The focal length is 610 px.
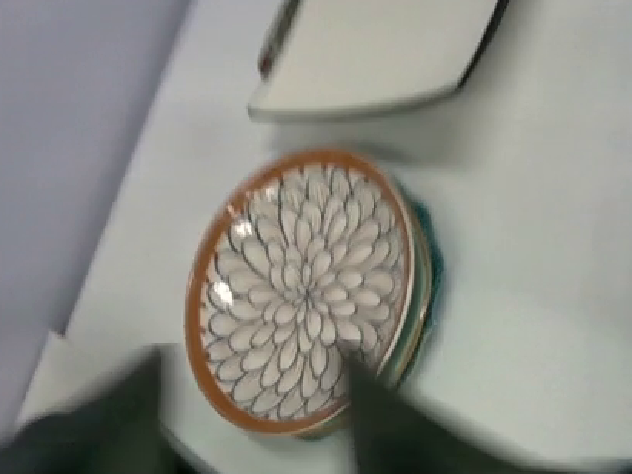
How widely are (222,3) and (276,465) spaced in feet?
1.58

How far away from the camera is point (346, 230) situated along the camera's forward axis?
0.44 m

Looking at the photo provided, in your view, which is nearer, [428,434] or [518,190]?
[428,434]

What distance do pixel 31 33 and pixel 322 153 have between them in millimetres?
369

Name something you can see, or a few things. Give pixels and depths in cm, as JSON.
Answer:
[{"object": "teal plate", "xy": [423, 274], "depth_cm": 38.5}]

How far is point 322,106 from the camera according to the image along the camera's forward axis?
44.8 cm

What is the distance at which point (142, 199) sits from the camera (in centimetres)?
65.8

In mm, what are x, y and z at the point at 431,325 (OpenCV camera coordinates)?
(74, 57, 395)

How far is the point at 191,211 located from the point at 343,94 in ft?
0.74

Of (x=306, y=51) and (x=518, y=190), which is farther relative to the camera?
(x=306, y=51)

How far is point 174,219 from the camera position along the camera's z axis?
1.997ft

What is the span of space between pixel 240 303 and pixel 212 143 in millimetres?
194

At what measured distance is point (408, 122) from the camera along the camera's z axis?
0.46 m

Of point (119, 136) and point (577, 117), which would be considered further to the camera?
point (119, 136)

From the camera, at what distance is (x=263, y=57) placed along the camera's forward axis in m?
0.56

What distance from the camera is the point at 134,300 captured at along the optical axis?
0.61 m

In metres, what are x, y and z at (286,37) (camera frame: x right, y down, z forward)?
(-0.025, -0.165, 0.518)

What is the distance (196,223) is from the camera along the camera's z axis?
585 millimetres
